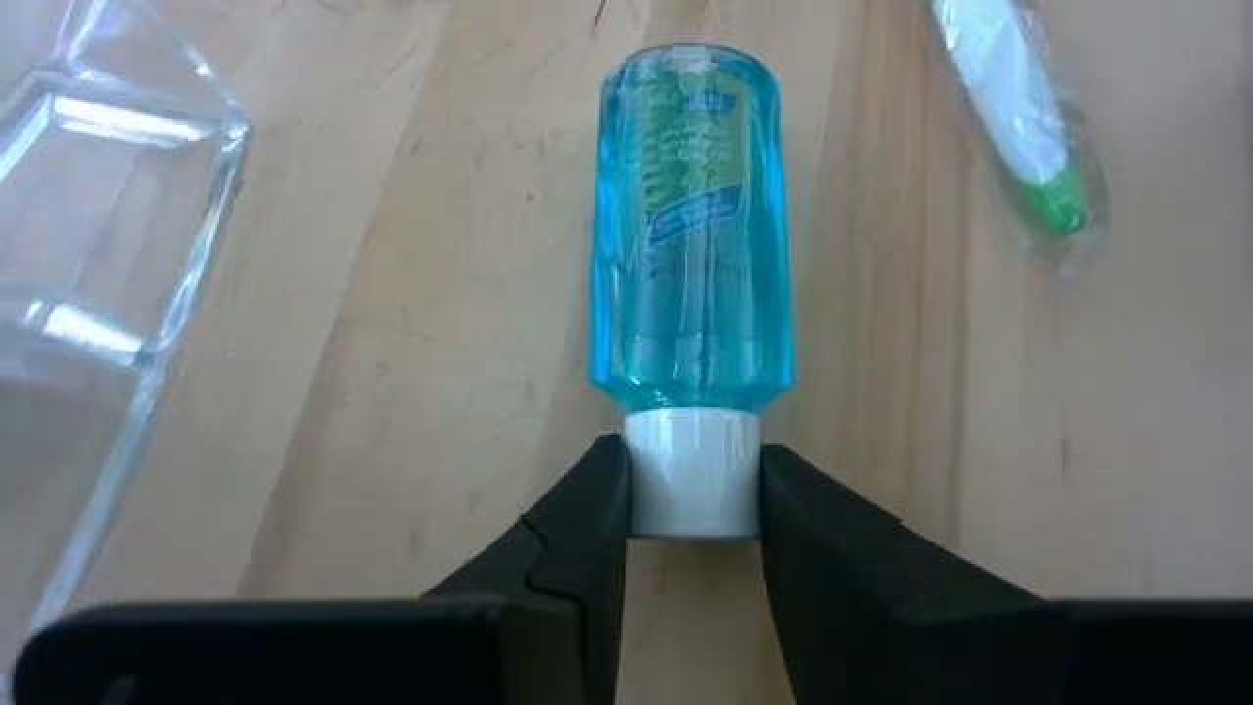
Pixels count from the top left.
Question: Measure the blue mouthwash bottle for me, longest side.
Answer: 84 millimeters

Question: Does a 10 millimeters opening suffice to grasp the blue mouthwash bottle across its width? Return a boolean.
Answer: false

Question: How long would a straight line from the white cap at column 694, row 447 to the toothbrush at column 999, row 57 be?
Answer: 105 millimeters

